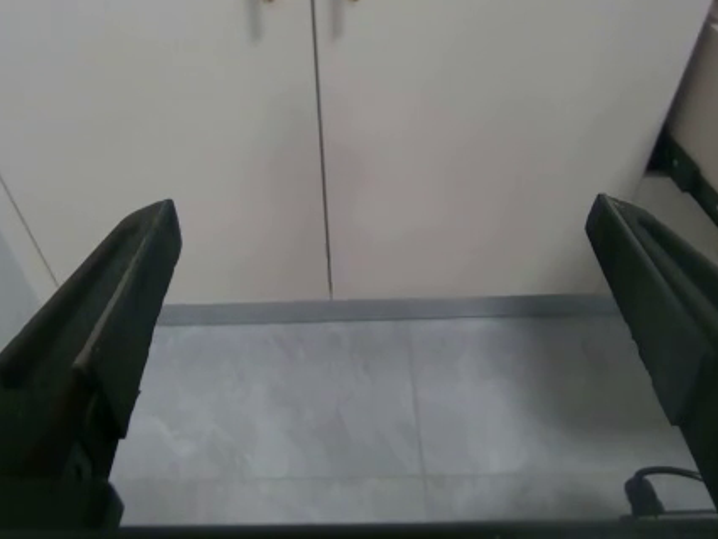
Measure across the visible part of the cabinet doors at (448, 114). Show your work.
Real size ≈ 39.1 cm
Edge pixels: (321, 114), (664, 114)
Size in the image = 664 − 321 = 343 px
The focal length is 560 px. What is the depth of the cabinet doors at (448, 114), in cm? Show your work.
Distance from the camera = focal length × real size ÷ size in the image = 560 × 39.1 ÷ 343 = 63.8 cm
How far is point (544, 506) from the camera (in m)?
0.73
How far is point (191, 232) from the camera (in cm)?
73.1
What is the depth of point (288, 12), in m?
0.54
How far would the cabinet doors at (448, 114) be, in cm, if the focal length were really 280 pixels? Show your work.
Distance from the camera = focal length × real size ÷ size in the image = 280 × 39.1 ÷ 343 = 31.9 cm
